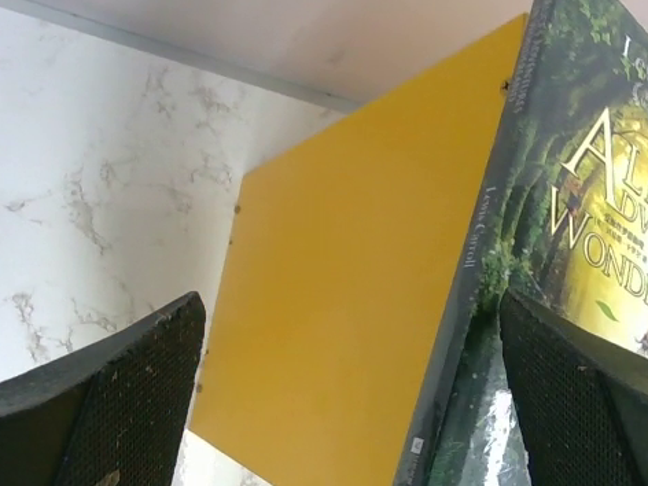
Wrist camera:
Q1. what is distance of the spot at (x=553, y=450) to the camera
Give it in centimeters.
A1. 10.6 centimeters

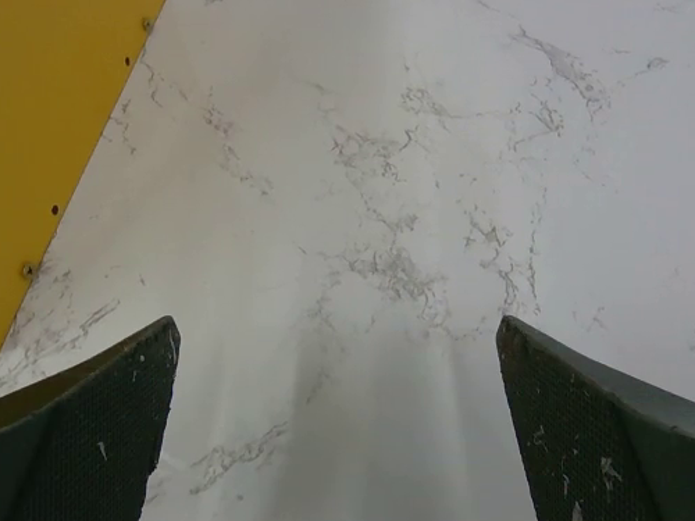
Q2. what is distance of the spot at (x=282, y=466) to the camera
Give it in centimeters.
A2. 19.6 centimeters

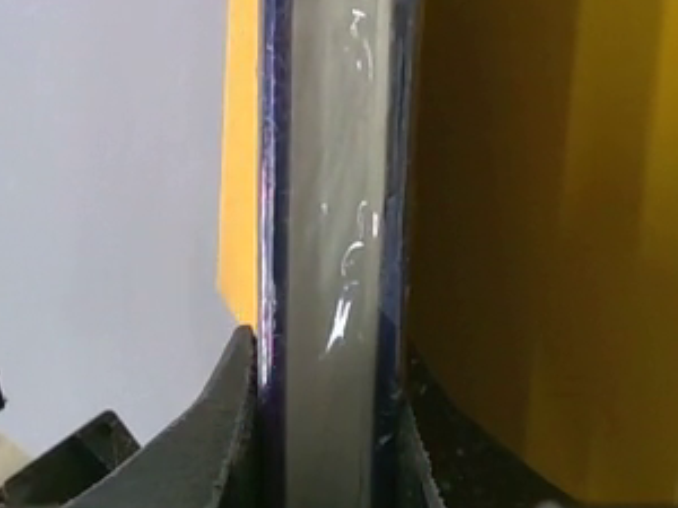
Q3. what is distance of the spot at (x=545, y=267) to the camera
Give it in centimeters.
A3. 15.9 centimeters

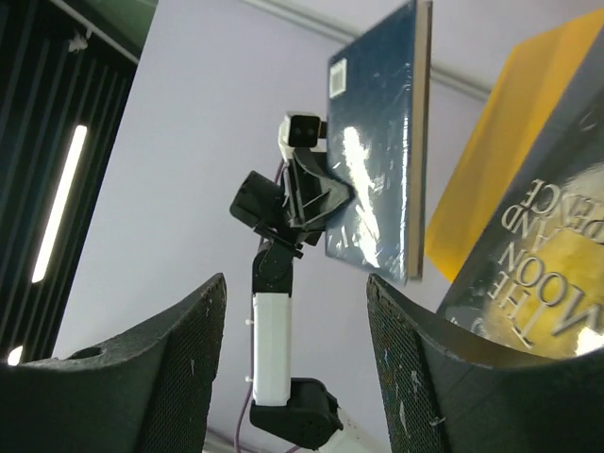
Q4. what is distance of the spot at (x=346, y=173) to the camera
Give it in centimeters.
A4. 37.5 centimeters

